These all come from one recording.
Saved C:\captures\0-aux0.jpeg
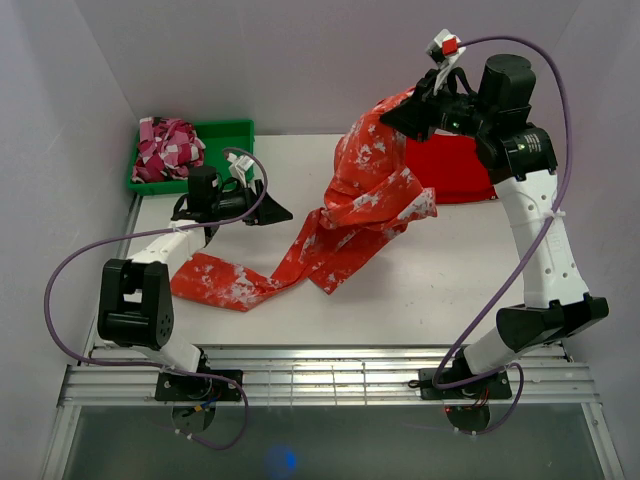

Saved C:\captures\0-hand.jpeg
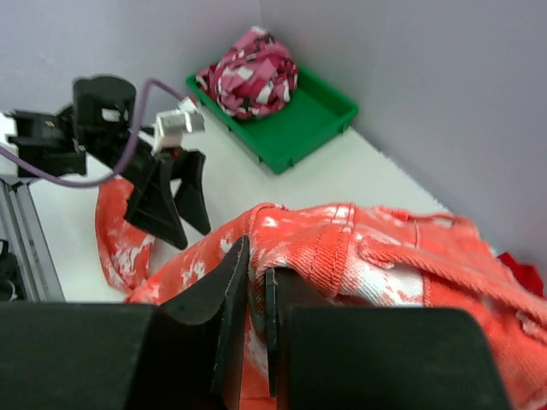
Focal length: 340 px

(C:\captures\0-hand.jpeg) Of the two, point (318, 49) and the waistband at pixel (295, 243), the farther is point (318, 49).
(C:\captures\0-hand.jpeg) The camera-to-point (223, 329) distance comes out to 72 millimetres.
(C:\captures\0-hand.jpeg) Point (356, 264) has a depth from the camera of 116 millimetres.
